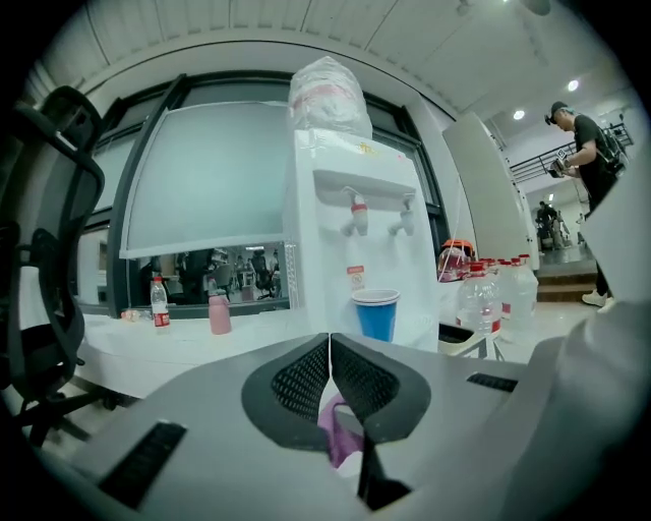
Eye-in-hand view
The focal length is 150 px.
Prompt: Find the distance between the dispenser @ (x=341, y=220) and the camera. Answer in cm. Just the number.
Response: 26.6

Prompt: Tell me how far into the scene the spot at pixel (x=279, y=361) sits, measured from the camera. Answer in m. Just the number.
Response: 0.068

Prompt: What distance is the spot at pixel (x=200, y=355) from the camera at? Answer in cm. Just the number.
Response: 31.5

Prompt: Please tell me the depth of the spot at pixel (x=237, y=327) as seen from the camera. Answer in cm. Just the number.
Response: 54.2

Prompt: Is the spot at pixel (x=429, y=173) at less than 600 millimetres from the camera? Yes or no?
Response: No

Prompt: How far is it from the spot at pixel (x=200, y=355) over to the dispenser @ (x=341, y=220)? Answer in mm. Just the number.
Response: 509

